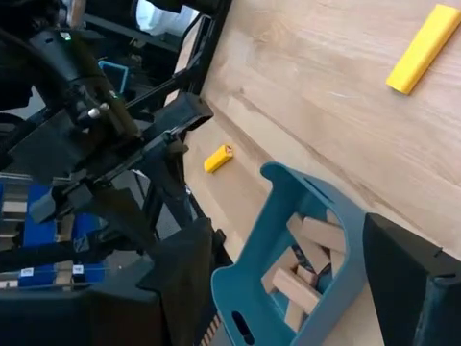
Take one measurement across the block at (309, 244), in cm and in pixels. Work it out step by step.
Actual span ≈ 7.1 cm
Edges: (291, 217), (324, 268)
Span in the image = √((324 - 291)² + (268 - 217)²) = 61 px
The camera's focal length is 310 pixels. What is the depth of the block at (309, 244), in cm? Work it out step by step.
Depth = focal length · actual span / span in the image = 310 · 7.1 / 61 = 36.1 cm
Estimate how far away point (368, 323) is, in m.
0.303
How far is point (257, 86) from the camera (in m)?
0.497
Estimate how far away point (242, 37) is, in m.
0.551
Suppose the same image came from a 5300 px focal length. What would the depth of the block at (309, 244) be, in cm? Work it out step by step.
Depth = focal length · actual span / span in the image = 5300 · 7.1 / 61 = 616.9 cm
